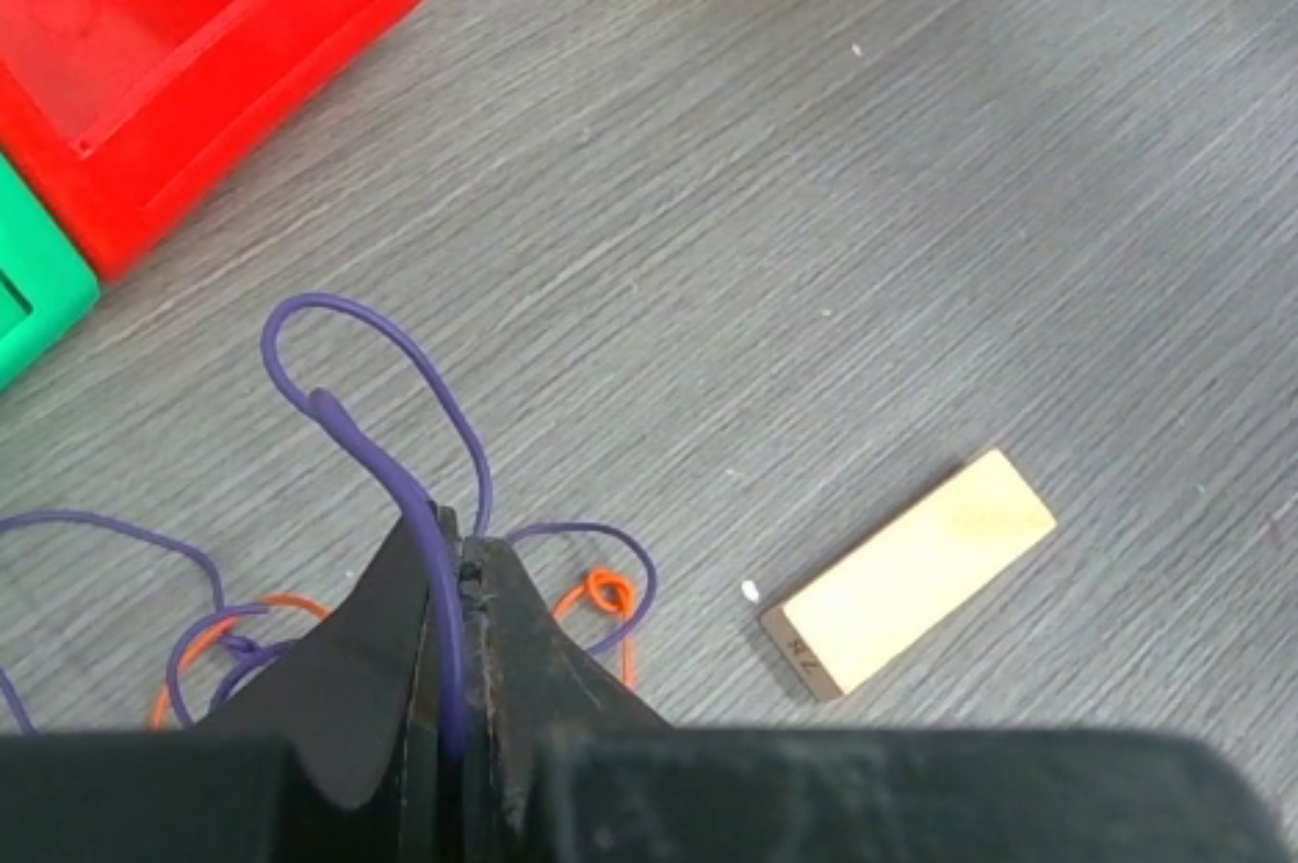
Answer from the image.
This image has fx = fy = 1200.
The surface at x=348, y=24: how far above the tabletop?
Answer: about 1.3 inches
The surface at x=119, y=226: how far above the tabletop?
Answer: about 1.4 inches
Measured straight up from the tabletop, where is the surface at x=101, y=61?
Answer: about 0.0 inches
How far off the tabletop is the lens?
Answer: about 10.7 inches
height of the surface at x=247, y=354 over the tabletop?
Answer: about 0.0 inches
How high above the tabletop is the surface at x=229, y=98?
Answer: about 1.5 inches
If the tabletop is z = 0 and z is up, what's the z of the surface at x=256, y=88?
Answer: about 1.4 inches
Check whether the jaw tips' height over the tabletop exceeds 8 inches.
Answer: no
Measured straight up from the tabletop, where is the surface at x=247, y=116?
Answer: about 1.3 inches
